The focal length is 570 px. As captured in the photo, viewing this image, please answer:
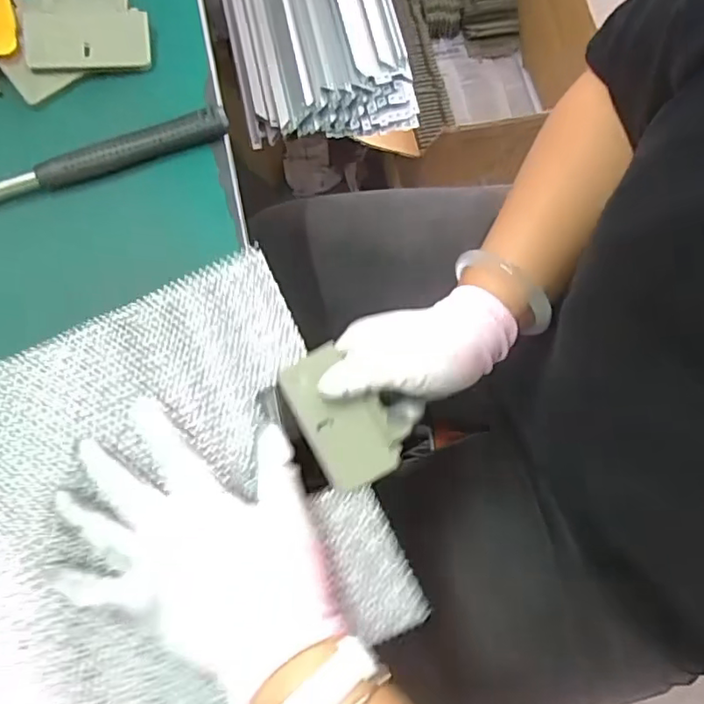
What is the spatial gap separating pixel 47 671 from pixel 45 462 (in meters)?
0.118

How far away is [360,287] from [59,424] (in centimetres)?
28.5

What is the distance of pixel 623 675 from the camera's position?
1.500ft

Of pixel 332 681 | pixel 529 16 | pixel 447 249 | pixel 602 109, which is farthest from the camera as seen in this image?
pixel 529 16

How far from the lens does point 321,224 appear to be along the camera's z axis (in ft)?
1.794

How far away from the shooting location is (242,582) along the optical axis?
1.006 feet

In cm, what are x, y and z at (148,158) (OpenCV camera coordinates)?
(-14.2, -13.5, 40.4)

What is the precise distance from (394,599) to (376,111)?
19.47 inches

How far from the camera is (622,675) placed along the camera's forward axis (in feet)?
1.496

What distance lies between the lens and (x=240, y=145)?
115.1 centimetres

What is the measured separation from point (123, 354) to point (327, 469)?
0.150 m

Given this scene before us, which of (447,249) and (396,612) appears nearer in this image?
(396,612)

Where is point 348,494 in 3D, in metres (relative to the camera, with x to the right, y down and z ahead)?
(-0.002, 0.086, 0.345)

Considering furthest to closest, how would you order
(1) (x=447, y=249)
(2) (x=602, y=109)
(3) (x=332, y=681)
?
(1) (x=447, y=249) > (2) (x=602, y=109) > (3) (x=332, y=681)

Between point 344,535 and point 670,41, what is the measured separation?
30.6 centimetres

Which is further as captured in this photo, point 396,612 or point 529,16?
point 529,16

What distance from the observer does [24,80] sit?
1.355 feet

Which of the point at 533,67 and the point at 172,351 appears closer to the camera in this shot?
the point at 172,351

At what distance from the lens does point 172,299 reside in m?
0.370

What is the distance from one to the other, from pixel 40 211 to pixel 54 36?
0.404 ft

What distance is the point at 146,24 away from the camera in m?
0.425

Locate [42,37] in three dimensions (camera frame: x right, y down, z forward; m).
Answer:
(-0.216, -0.219, 0.404)

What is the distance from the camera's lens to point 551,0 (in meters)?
1.126
